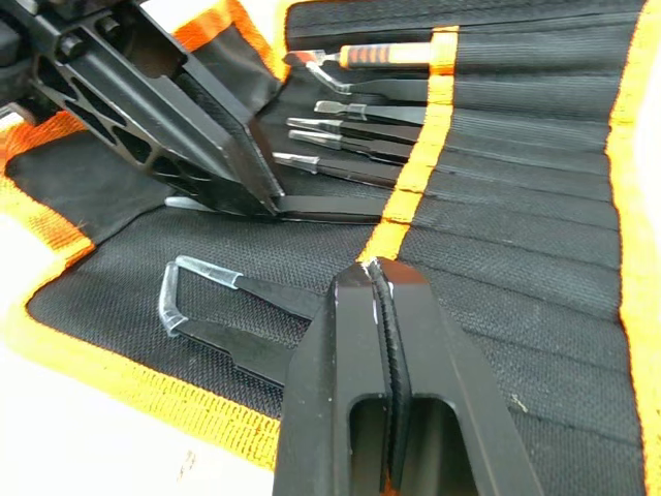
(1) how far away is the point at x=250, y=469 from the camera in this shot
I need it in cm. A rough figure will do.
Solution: 8 cm or so.
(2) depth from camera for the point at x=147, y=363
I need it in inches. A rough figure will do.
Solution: I'd estimate 4 in.
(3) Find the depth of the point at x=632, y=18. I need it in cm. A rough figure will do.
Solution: It's 15 cm away.
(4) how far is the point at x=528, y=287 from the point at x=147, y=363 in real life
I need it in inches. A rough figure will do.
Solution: Roughly 4 in in a straight line.
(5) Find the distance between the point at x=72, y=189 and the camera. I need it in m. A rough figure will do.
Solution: The depth is 0.14 m.
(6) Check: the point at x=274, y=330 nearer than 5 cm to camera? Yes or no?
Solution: no
